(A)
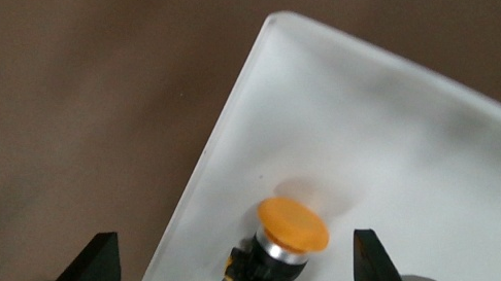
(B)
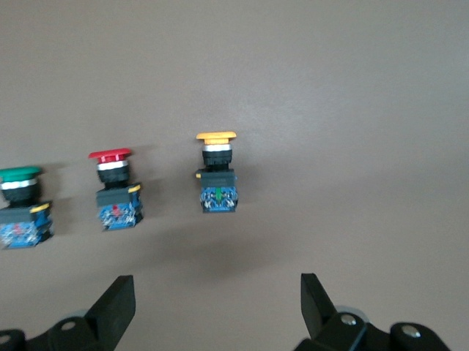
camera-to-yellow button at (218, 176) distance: 283 mm.
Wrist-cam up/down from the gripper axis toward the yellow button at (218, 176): Up.
